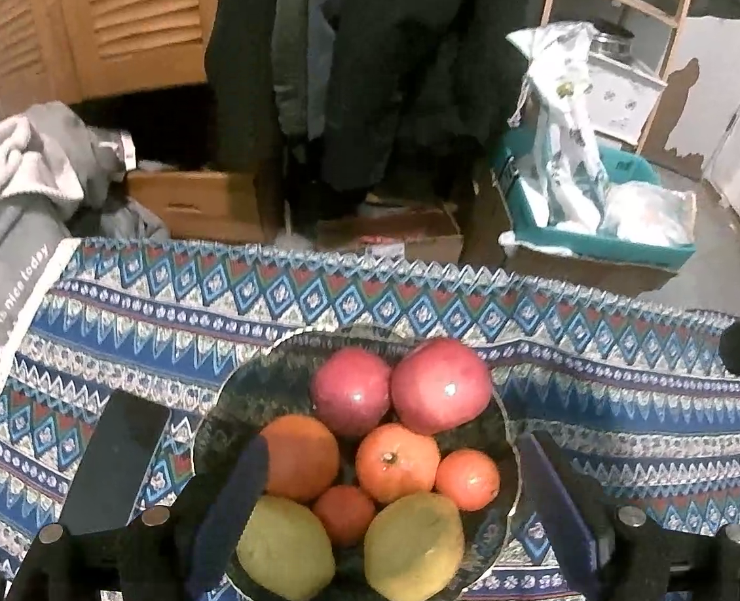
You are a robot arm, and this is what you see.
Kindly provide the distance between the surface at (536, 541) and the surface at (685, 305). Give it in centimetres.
Roughly 107.7 centimetres.
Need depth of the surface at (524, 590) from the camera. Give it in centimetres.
Looks like 22.4 centimetres.
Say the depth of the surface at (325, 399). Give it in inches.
Somewhere near 11.4 inches.
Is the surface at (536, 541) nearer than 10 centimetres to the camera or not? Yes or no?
no
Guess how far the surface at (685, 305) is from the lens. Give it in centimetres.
I'd say 92.8 centimetres.
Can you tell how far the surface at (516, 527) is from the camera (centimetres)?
About 26.0 centimetres from the camera.
